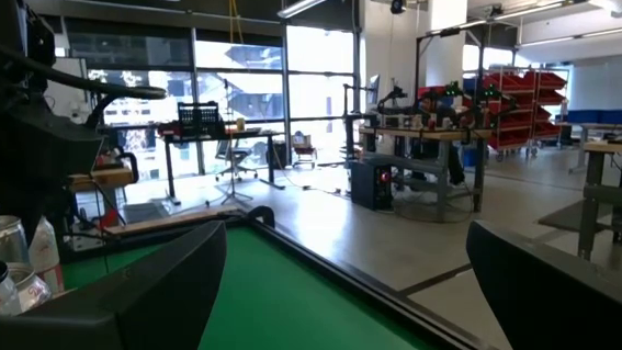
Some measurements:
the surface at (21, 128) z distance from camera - 10.3 in
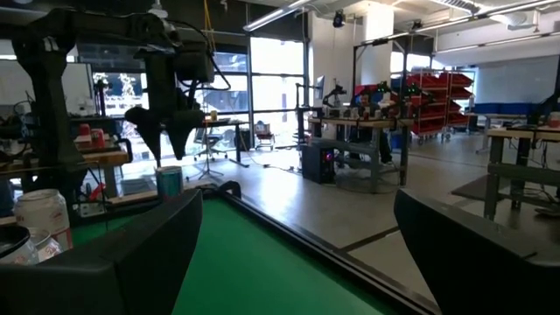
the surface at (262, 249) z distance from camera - 19.8 in
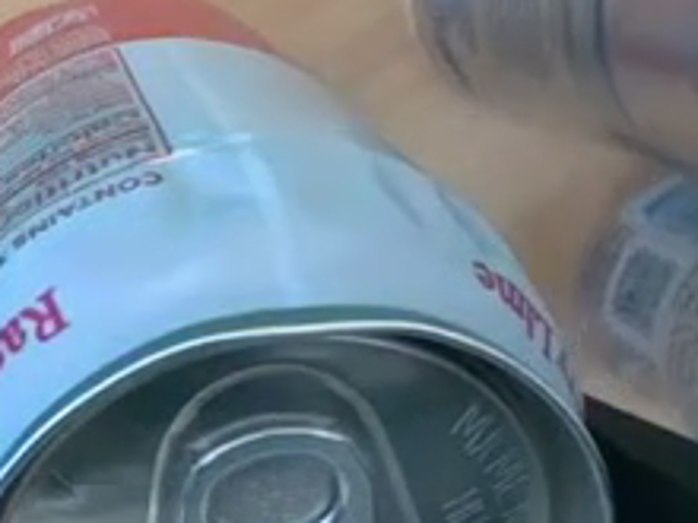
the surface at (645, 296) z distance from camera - 8.2 in
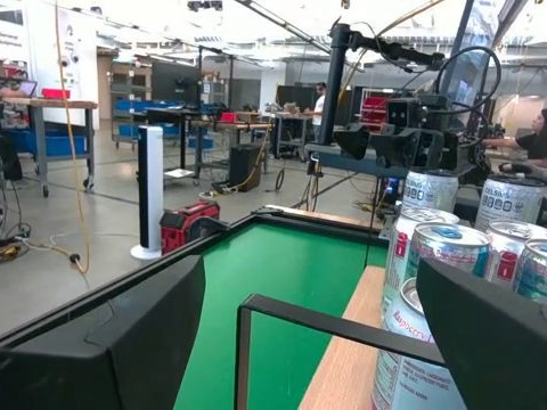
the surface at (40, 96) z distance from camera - 128.1 in
